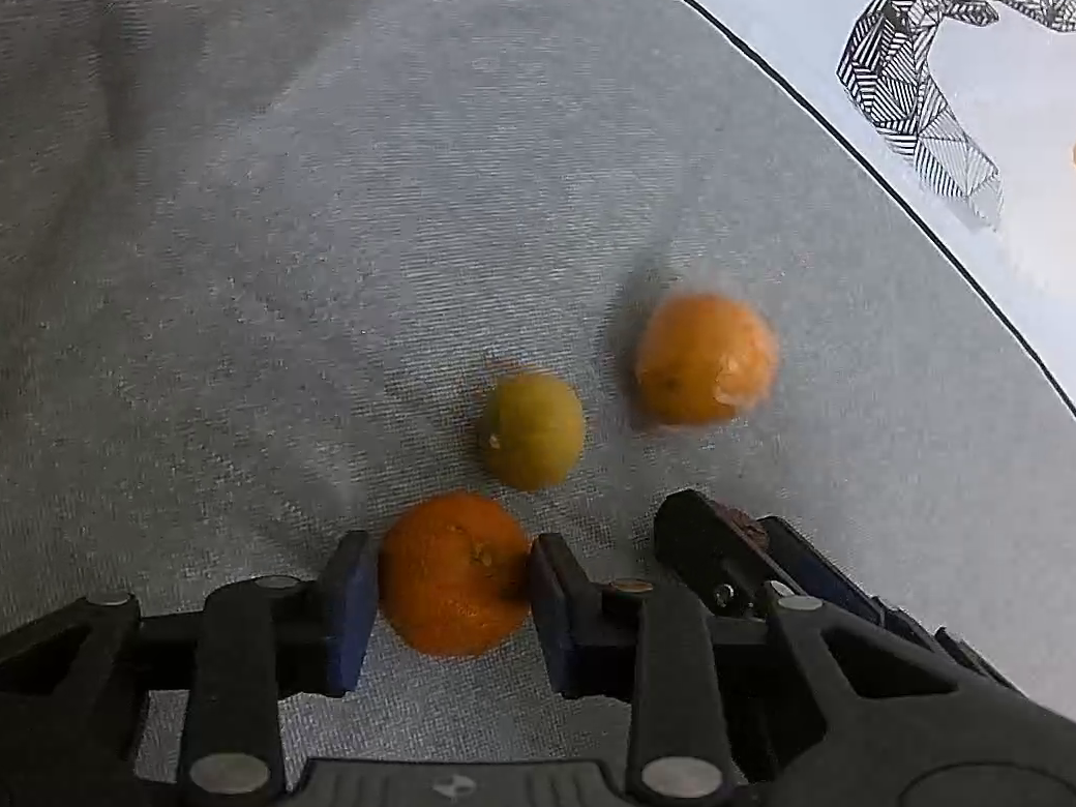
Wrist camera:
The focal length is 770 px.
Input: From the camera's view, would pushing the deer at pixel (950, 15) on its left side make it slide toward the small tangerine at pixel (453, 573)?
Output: No.
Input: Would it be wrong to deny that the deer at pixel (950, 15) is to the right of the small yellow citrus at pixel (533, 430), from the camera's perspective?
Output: Yes.
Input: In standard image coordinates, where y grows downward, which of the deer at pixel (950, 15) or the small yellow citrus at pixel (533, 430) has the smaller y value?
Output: The deer.
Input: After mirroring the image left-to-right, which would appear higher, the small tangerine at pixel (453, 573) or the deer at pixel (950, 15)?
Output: The deer.
